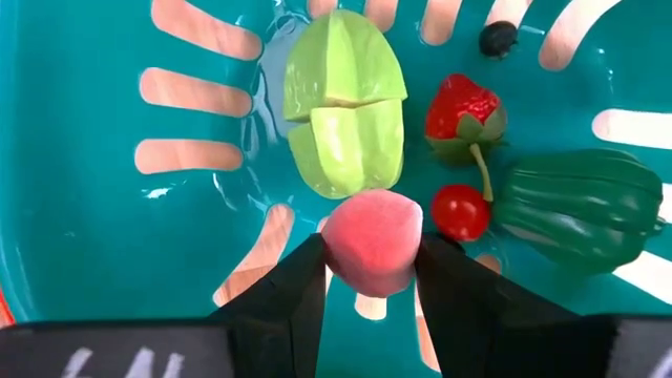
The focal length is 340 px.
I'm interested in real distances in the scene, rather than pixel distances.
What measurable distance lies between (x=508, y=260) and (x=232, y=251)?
12.7 centimetres

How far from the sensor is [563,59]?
142 millimetres

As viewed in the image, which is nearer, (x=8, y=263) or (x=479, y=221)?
(x=8, y=263)

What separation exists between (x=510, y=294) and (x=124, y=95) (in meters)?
0.127

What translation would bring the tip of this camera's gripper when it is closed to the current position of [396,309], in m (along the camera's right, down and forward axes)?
(0.016, 0.041, 0.060)

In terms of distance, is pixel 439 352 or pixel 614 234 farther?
pixel 614 234

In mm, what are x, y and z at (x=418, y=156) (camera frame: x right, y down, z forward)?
(35, -15, 157)

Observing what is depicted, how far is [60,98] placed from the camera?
93 mm

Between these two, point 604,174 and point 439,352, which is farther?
point 604,174

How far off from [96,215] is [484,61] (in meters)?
0.158

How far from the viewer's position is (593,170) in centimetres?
12.2

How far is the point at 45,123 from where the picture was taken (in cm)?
9.1

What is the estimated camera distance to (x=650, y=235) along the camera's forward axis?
0.120 m

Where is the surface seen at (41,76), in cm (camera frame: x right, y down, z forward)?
(-7.9, -2.9, 8.8)

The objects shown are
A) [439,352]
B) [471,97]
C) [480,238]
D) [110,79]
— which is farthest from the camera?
[480,238]

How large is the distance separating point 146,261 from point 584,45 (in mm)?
187

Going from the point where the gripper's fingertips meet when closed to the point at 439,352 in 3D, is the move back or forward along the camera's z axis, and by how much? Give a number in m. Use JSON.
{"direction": "back", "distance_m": 0.023}

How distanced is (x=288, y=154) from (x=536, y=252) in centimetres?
12.3

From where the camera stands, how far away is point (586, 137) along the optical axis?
148mm

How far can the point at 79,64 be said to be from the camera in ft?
0.314

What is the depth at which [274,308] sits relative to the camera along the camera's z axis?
0.061m

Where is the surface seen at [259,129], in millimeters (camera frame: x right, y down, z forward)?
(-40, -29, 165)

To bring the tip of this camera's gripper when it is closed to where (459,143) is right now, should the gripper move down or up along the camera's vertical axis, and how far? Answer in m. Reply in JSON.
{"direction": "up", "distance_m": 0.036}

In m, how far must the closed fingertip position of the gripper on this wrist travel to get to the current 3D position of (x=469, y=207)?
0.055

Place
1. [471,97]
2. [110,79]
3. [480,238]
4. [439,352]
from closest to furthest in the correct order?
1. [439,352]
2. [110,79]
3. [471,97]
4. [480,238]

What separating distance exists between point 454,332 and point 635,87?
0.127 metres

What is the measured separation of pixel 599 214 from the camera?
0.119m
